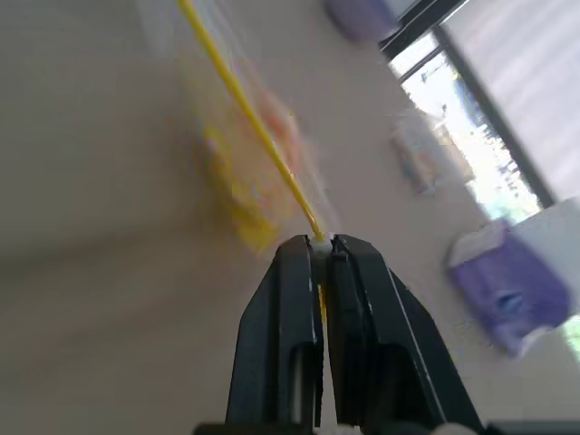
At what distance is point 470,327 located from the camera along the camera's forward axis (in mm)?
345

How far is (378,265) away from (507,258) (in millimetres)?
320

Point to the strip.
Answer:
(250, 117)

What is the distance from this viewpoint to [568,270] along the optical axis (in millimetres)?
340

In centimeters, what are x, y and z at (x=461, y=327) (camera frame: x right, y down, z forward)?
(16.6, 10.1, 33.3)

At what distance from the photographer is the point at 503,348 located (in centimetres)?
36.5

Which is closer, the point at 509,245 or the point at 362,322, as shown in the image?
the point at 362,322

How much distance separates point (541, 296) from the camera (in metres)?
0.333

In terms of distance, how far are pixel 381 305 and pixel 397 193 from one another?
0.330m

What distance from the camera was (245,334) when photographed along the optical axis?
0.065 meters

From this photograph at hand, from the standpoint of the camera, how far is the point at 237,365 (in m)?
0.061

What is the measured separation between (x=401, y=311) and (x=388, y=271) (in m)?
0.010

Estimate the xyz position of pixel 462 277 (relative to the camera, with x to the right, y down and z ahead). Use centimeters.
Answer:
(17.7, 5.7, 35.5)

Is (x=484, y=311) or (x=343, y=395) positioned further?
(x=484, y=311)

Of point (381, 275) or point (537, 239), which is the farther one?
point (537, 239)

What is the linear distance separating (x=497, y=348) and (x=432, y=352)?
0.374 m

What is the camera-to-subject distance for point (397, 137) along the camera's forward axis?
0.428 meters

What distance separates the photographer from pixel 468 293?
354mm
